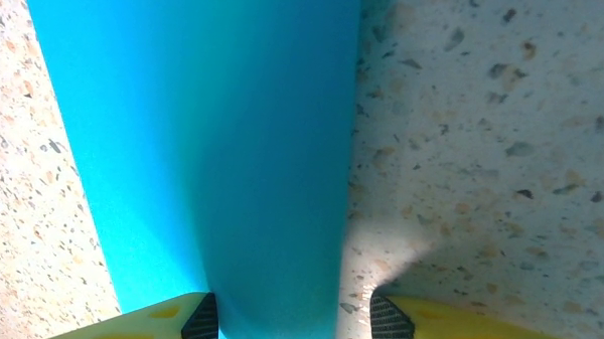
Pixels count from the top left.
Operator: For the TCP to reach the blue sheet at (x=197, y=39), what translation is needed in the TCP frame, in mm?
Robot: left 20; up 60; forward 12
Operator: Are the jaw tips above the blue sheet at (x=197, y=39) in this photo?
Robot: no
